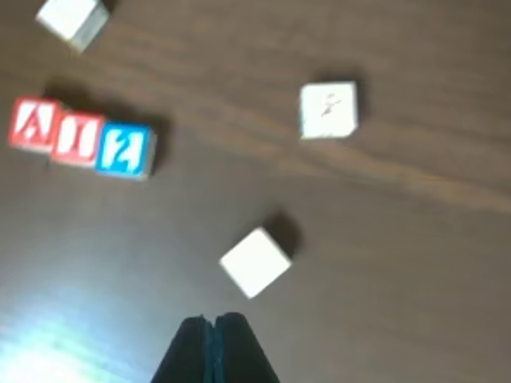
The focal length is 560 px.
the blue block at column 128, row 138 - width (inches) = 1.3
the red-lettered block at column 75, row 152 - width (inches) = 1.1
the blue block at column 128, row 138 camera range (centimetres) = 35.0
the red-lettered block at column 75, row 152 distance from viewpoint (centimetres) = 35.3
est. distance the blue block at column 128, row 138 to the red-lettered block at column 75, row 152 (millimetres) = 35
